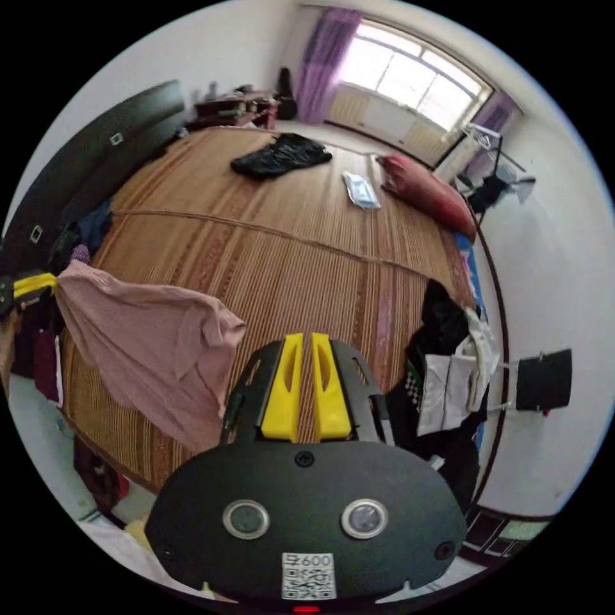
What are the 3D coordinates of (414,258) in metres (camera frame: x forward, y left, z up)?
(0.534, -0.380, 0.195)

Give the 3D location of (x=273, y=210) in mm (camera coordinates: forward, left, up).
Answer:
(526, 98, 341)

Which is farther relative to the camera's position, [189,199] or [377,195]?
[377,195]

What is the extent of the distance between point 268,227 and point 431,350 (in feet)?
1.92

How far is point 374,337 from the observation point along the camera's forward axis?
444 mm

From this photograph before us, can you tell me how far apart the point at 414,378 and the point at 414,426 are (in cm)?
13.4

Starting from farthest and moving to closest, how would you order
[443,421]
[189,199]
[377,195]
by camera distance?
[377,195], [189,199], [443,421]

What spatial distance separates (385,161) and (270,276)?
879mm

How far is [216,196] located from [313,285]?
471mm

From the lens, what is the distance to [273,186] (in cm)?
56.3

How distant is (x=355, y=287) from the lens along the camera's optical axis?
0.49m

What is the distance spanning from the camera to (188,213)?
1.548ft

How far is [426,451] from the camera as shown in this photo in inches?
13.83

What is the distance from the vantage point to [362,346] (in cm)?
43.7

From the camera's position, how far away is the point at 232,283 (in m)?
0.44

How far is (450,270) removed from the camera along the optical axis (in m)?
0.57

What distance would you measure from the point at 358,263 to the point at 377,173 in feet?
2.02

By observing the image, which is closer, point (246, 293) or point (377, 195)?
point (246, 293)

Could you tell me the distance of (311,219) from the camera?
53.8 centimetres

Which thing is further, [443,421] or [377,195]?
[377,195]

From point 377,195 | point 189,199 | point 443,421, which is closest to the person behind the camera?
point 443,421

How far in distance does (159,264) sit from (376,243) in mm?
679

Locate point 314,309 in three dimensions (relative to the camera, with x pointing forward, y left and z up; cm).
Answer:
(45.6, -2.8, 1.6)
